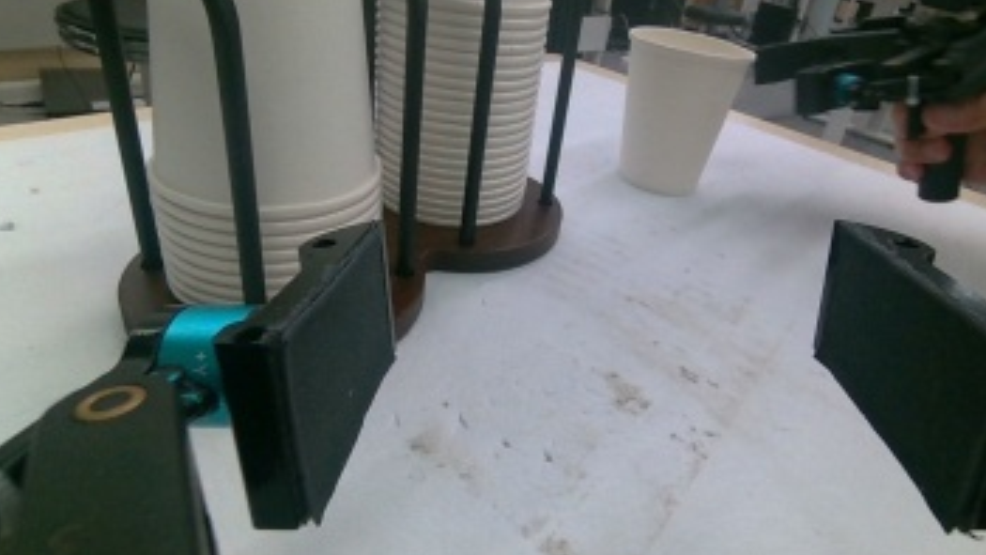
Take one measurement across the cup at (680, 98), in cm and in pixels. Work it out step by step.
True span ≈ 10.7 cm
Opposite edges: (662, 191), (694, 31)
Apparent span = √((694 − 662)² + (191 − 31)²) = 163 px
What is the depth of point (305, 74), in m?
0.178
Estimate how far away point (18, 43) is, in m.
1.445
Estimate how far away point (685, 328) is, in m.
0.268
